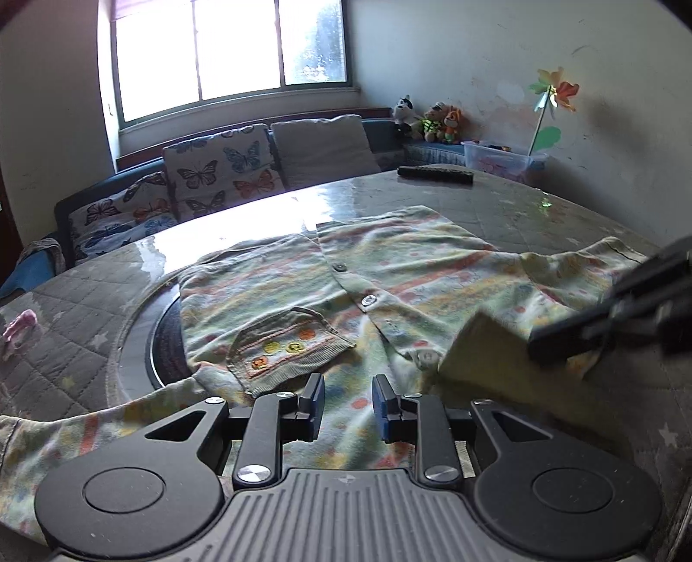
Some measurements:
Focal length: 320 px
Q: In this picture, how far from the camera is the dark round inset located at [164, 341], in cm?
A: 24.9 centimeters.
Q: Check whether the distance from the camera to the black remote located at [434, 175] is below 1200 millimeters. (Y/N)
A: Y.
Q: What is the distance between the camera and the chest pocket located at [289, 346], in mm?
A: 232 millimeters.
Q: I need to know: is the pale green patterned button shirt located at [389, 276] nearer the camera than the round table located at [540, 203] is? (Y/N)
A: Y.
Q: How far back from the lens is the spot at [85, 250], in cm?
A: 114.5 centimeters.
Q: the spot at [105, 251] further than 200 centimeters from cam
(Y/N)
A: N.
